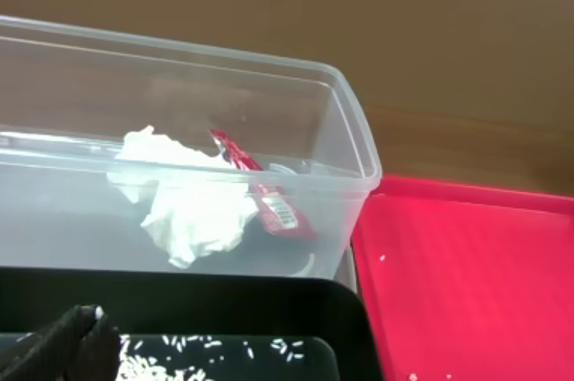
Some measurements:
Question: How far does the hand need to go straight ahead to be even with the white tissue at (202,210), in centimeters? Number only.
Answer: 16.1

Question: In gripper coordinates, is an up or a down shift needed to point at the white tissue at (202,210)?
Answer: down

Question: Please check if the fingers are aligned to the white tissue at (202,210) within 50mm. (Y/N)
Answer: N

